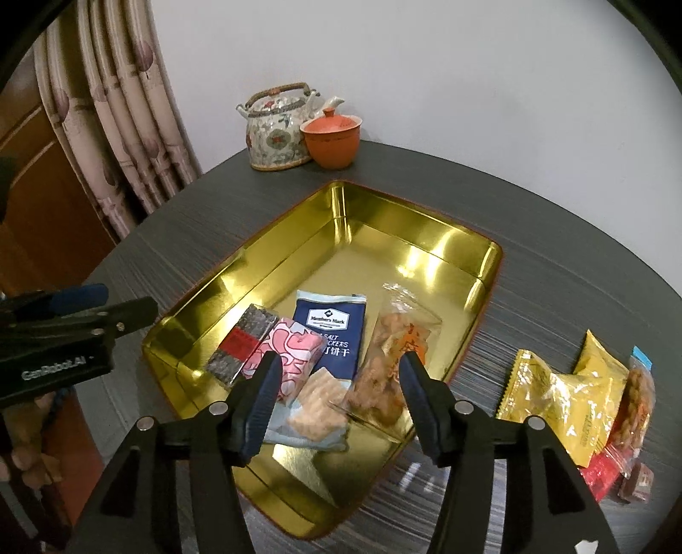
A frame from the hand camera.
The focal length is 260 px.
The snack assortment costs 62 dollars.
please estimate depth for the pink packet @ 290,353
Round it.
15 centimetres
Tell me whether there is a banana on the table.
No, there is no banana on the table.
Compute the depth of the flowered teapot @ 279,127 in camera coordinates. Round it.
32 centimetres
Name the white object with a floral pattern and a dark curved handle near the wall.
It is a teapot.
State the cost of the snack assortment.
The snack assortment costs 62 dollars.
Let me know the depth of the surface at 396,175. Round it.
33 centimetres
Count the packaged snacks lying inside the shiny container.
There are four packaged snacks inside it.
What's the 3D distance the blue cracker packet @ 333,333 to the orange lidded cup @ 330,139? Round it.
26 centimetres
